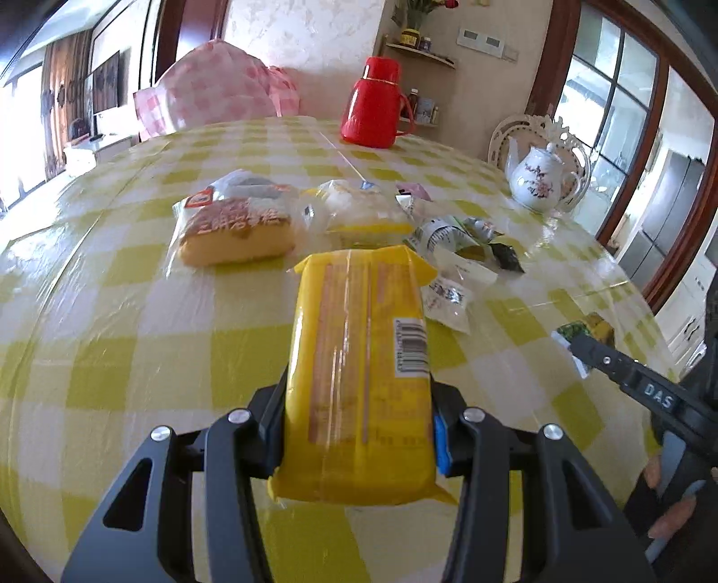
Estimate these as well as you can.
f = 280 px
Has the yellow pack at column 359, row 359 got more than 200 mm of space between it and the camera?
no
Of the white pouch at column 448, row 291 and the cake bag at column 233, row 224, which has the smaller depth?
cake bag
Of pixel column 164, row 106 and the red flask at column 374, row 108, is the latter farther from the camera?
no
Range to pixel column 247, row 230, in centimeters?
19
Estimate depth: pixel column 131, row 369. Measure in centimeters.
12
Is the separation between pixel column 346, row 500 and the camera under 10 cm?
yes
